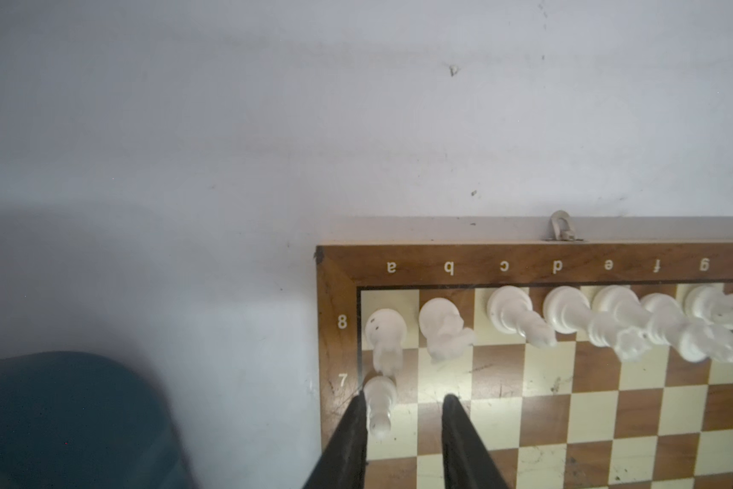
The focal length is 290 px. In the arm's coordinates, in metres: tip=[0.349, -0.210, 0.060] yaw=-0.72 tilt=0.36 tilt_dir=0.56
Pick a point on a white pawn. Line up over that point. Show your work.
White pawn: pixel (381, 403)
Where the gripper would land: (394, 360)
Error right in the picture: about -0.007 m
Error up in the picture: about -0.014 m
Picture right, in the arm's axes = (cos(yaw), sin(yaw)) = (cos(-0.72), sin(-0.72)) = (0.752, -0.659)
Picture up, in the arm's axes = (-sin(yaw), cos(yaw)) = (0.659, 0.752)
Move = error right * picture right + error up * picture up = -0.007 * (0.752, -0.659) + (-0.014) * (0.659, 0.752) = (-0.014, -0.006) m
Goal = tip + move = (0.349, -0.210) + (-0.014, -0.006) = (0.335, -0.216) m
Length of the move = sqrt((-0.014)^2 + (-0.006)^2) = 0.015 m
Lined up before the move (within 0.02 m)? 0.015 < 0.02, so yes
